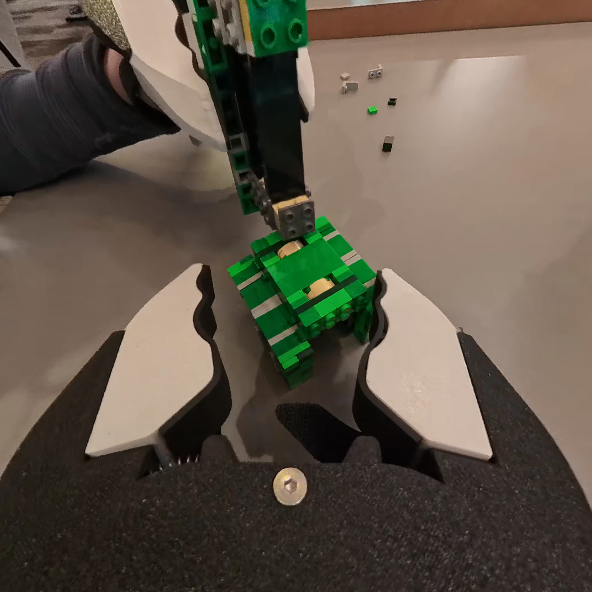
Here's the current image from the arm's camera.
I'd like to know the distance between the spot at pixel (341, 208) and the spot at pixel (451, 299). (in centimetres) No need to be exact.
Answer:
11 centimetres
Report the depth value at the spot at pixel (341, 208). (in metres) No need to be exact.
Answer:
That's 0.23 metres.
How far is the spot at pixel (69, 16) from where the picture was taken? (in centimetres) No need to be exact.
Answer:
It's 249 centimetres away.
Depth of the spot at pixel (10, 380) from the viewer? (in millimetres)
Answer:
Estimated at 196 millimetres.
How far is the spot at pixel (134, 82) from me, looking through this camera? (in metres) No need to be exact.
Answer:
Looks like 0.14 metres.
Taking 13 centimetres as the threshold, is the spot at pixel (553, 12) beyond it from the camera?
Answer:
Yep.
